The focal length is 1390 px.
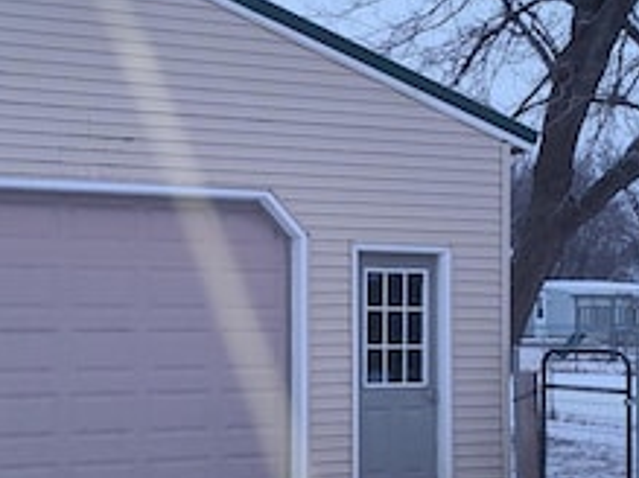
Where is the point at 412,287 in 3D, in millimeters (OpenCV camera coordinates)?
(740, 385, 11083)

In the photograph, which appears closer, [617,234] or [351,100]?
[351,100]

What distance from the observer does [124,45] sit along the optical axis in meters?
9.85

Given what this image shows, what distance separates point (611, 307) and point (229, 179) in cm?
4016

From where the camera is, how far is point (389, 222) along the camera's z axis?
35.6ft

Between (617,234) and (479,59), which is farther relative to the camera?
(617,234)

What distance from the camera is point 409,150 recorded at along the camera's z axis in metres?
11.0

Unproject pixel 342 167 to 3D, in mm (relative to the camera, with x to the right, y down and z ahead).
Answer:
(176, -547, 10687)

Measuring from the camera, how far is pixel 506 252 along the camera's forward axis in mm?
11405

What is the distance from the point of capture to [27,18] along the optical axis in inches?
374

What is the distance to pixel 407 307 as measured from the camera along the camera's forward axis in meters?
11.0

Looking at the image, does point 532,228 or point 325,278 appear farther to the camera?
point 532,228

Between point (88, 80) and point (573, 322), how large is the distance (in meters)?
44.6

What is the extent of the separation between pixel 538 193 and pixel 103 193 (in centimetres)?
768

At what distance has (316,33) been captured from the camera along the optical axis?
34.8 ft

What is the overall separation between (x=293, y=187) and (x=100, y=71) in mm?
1720

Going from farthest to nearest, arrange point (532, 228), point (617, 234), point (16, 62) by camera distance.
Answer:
point (617, 234) > point (532, 228) > point (16, 62)

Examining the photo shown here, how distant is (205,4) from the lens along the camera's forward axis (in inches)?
401

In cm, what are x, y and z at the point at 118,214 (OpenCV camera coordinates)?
(-145, -18, 992)

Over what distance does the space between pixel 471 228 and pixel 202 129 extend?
8.06 feet

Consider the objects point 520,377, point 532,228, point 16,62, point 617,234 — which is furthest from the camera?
point 617,234

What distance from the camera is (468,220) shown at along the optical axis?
36.8 ft

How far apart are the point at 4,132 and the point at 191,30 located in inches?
64.2
